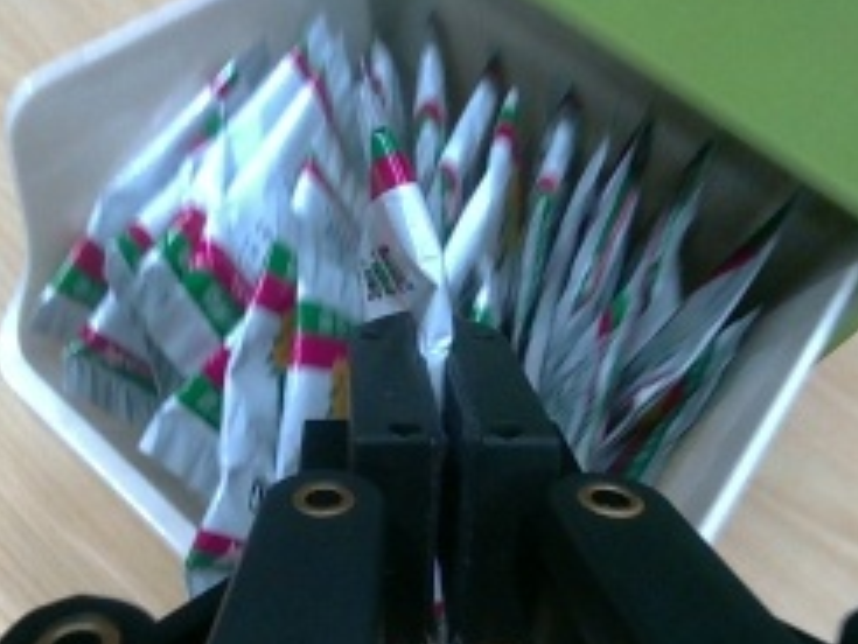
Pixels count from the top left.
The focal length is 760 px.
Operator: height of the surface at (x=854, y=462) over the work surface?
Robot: 0.0 inches
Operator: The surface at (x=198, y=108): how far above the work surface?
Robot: 3.6 inches
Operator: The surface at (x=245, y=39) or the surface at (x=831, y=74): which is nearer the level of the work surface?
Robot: the surface at (x=245, y=39)
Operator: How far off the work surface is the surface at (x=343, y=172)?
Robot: 3.6 inches
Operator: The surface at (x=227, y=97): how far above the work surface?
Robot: 3.7 inches
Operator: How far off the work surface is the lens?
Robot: 8.2 inches
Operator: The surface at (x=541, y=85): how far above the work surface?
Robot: 3.6 inches
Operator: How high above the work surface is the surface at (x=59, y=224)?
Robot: 2.9 inches
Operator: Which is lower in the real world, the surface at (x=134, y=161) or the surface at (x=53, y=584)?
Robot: the surface at (x=53, y=584)
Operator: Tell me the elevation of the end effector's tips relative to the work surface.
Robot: 4.5 inches
